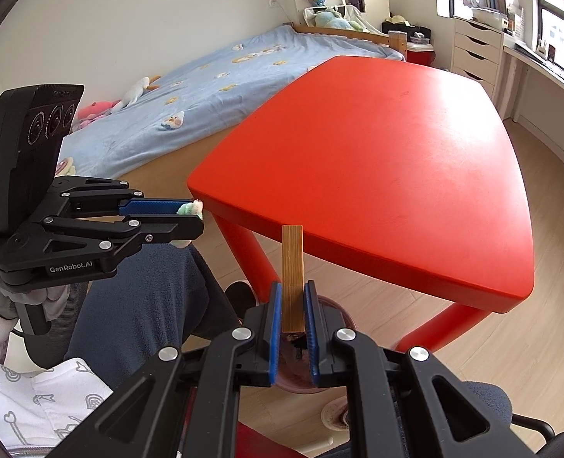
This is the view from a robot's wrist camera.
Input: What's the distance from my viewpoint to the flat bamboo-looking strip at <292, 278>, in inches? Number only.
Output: 5.0
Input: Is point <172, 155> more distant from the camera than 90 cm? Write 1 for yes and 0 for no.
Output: 0
